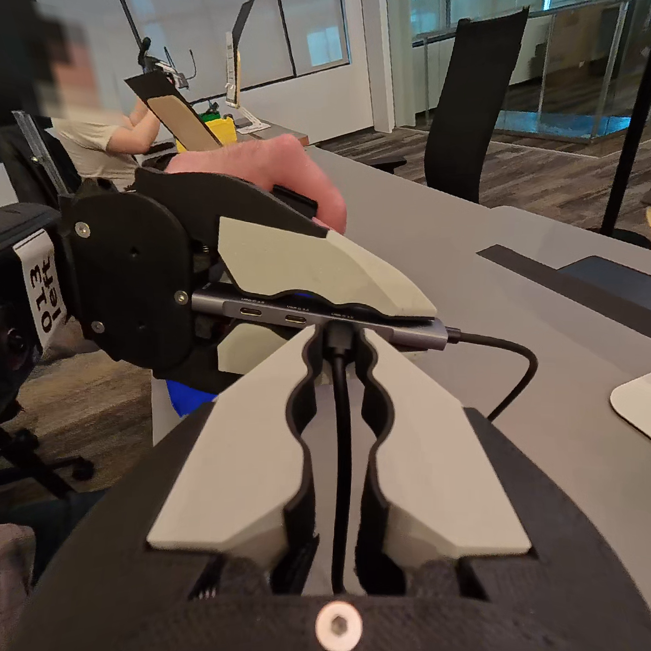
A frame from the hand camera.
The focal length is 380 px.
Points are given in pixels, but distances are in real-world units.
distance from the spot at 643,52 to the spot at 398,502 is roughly 454.9 centimetres
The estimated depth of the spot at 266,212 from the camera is 14.5 centimetres.
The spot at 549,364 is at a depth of 42.4 centimetres.
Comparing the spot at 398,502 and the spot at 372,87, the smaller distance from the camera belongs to the spot at 398,502.
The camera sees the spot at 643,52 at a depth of 318.4 centimetres.
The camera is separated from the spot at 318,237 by 14.6 centimetres.
